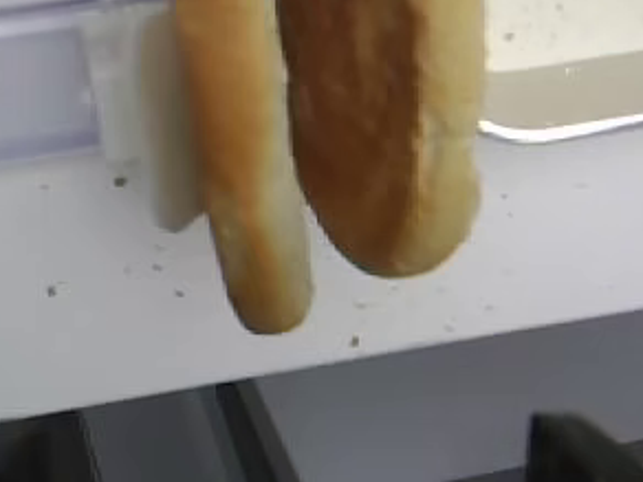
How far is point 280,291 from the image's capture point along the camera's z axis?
0.551 ft

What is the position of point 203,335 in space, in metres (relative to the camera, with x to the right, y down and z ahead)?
(-0.029, 0.023, 0.264)

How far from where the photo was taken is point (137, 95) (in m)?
0.188

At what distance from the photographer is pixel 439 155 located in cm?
16.4

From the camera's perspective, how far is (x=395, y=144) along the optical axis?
173 mm

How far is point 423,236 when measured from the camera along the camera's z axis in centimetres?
17.7

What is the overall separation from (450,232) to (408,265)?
0.51 inches

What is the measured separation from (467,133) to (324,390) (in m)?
0.427

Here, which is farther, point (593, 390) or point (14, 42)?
point (593, 390)

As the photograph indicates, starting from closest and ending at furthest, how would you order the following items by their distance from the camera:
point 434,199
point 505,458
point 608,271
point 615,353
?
point 434,199 < point 608,271 < point 505,458 < point 615,353

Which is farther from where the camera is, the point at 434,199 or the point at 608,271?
the point at 608,271

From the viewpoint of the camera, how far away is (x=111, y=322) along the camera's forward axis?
25.8 cm

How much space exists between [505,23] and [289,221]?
10.9 centimetres

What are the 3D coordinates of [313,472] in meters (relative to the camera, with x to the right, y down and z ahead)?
(-0.004, 0.115, 0.537)

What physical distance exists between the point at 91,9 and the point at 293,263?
0.311ft

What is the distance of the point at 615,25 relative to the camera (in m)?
0.253

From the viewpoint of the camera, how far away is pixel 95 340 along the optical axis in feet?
0.849

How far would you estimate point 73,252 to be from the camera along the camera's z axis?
0.250 m

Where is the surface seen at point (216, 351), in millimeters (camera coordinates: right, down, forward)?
(-26, 27, 267)

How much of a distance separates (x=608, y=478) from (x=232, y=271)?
7.8 cm

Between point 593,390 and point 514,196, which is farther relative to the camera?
point 593,390

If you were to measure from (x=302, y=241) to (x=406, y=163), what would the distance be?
21mm

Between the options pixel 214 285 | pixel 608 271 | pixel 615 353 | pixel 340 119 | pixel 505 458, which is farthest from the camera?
pixel 615 353
